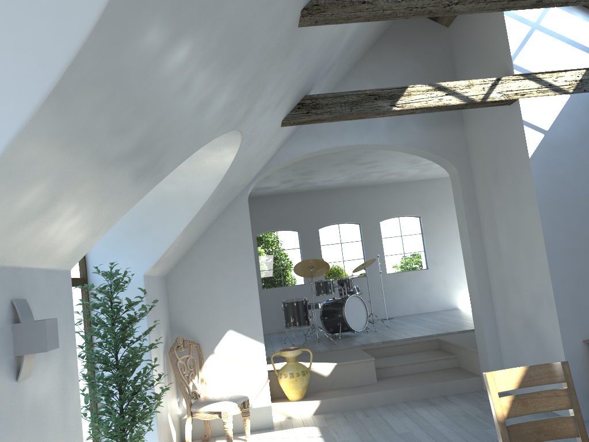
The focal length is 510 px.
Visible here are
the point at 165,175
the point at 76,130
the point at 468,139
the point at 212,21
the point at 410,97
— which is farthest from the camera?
the point at 468,139

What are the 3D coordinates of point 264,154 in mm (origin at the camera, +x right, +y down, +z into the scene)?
(-318, -699, 5367)

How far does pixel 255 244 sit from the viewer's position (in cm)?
1107

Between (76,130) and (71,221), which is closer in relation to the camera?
(76,130)

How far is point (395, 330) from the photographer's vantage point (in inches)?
345

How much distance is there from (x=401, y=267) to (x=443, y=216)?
4.92 feet

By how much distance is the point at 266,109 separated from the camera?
3.90 meters

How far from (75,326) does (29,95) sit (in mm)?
3218

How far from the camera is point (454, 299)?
11.3m

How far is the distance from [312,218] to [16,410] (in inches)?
370

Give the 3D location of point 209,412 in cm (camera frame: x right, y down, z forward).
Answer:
(-85, 189, 505)

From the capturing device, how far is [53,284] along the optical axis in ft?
8.23

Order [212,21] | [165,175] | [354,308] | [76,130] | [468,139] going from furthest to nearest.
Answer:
[354,308] > [468,139] > [165,175] > [212,21] > [76,130]

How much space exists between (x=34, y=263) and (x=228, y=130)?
1579 mm

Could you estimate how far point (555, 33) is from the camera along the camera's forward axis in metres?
5.13

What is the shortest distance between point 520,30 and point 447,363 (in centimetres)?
425

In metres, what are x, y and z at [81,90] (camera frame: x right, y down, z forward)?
(-0.66, -0.41, 1.59)

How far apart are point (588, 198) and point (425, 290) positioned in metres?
6.53

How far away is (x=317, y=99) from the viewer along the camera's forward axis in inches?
192

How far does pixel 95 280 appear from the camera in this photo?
4.59 meters

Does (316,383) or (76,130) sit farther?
(316,383)

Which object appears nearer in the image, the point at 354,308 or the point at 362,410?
the point at 362,410

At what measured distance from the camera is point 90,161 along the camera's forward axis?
2005 mm
